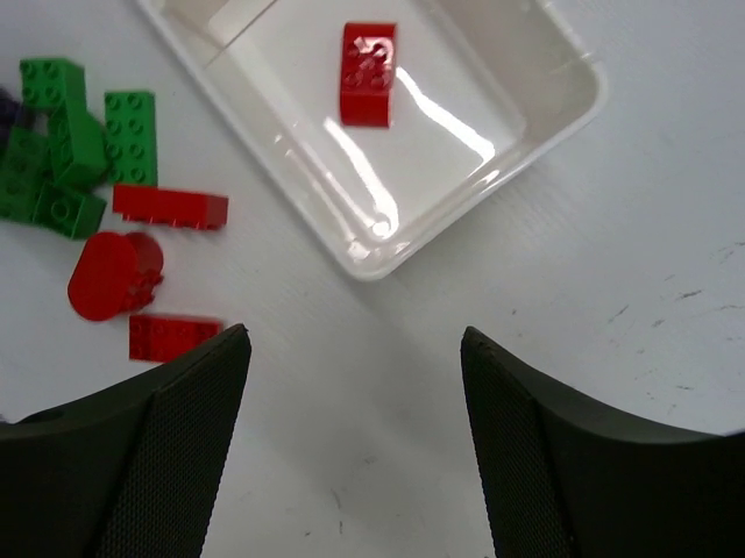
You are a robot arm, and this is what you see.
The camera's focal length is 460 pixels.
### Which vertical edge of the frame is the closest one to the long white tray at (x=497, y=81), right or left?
right

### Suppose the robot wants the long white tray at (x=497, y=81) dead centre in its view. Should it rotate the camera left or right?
right

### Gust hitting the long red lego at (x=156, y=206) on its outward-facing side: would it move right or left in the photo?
right

